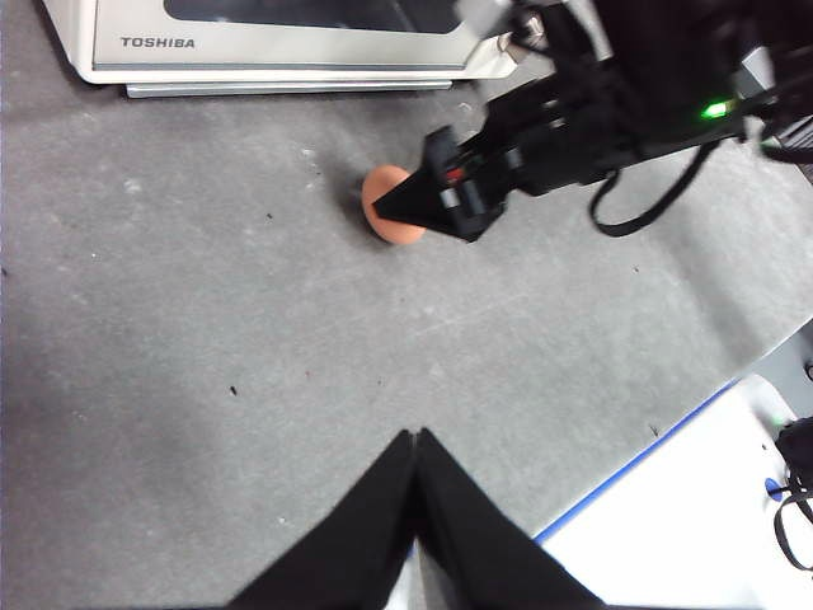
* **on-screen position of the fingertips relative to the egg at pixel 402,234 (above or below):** below
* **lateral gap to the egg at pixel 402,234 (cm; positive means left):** +1.1
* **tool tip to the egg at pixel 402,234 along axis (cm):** 28.4
